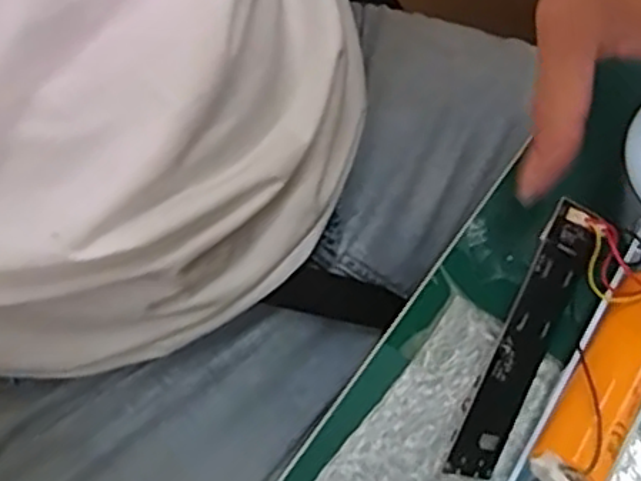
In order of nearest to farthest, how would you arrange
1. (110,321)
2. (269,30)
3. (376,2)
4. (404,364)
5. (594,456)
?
(594,456)
(404,364)
(269,30)
(110,321)
(376,2)

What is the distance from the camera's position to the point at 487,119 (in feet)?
1.525

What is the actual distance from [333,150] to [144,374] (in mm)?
149

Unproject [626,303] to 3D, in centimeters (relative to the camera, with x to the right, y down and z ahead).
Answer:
(9.4, 2.0, 24.0)

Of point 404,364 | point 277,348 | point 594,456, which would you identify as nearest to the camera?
point 594,456

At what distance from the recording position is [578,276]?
0.831 ft

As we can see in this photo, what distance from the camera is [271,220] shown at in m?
0.404

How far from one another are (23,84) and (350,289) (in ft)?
0.709

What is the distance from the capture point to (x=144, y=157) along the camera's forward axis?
0.317m

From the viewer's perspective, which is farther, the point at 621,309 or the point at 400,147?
the point at 400,147

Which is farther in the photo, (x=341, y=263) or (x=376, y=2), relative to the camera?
(x=376, y=2)

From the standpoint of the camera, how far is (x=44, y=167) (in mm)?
312

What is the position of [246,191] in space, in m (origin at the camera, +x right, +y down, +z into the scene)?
(-0.031, -0.022, 0.360)

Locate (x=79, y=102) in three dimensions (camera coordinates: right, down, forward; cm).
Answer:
(-8.5, -5.1, 30.2)

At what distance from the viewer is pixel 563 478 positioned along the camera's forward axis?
218mm

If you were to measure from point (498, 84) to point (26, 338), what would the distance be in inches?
11.19

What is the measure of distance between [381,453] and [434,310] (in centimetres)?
5.2

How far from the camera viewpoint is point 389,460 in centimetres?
26.8

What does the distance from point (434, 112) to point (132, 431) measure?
0.773 feet

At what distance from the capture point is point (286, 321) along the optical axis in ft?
1.486

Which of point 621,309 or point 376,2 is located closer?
point 621,309

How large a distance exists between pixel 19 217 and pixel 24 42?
75 mm

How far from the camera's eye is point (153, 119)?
0.312 metres
